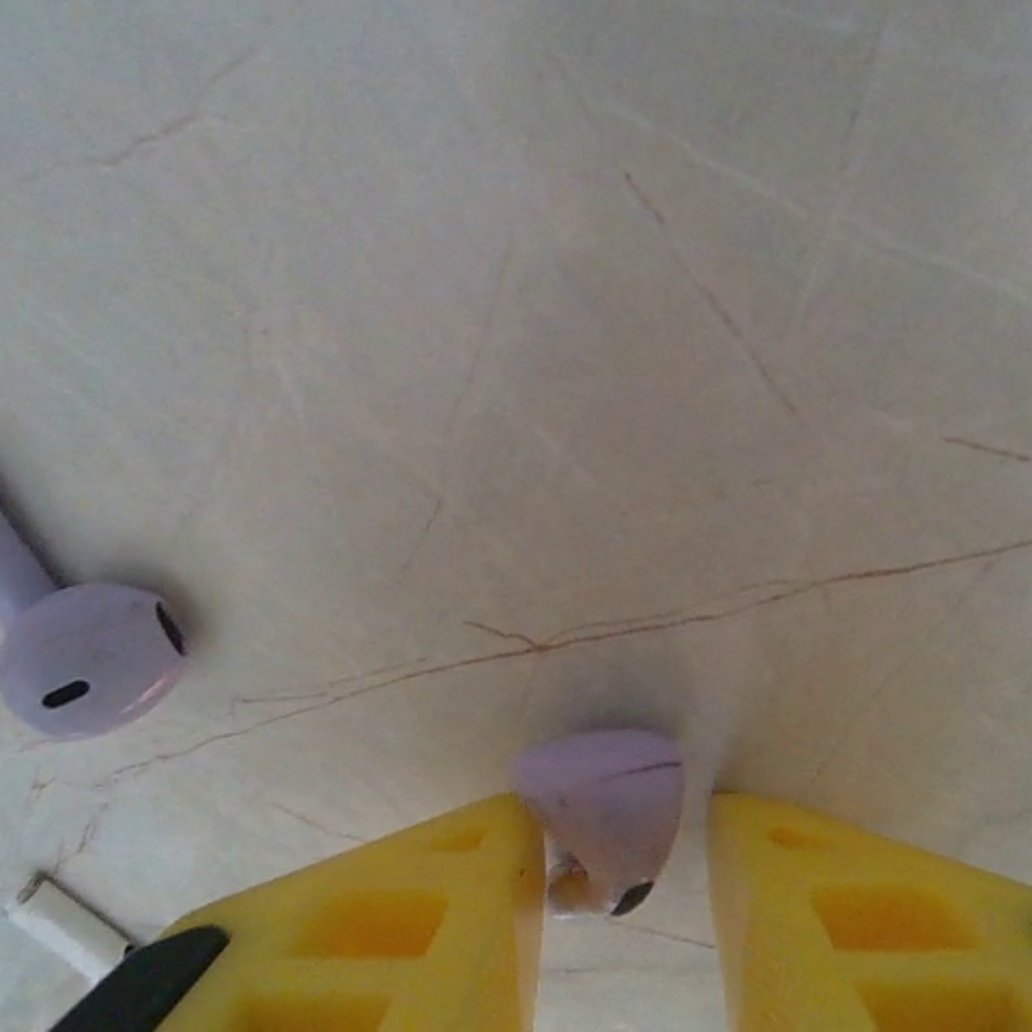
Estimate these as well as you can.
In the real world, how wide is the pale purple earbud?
~14 mm
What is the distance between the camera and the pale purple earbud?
~84 mm
